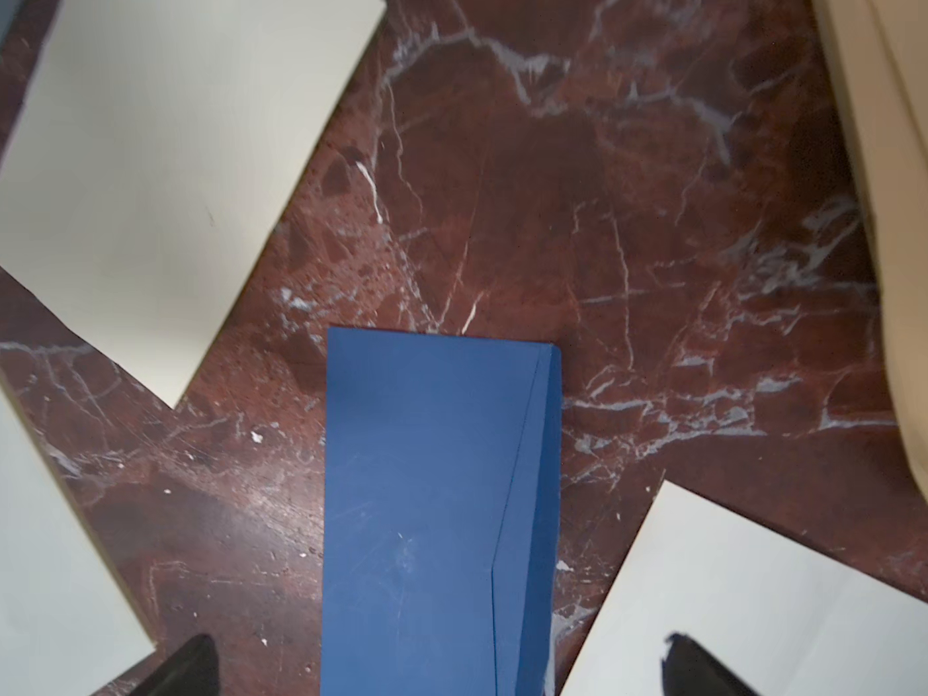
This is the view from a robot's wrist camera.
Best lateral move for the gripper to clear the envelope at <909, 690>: left.
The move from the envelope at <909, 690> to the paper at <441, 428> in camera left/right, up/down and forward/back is 21.9 cm to the left, 11.3 cm up and 1.6 cm forward.
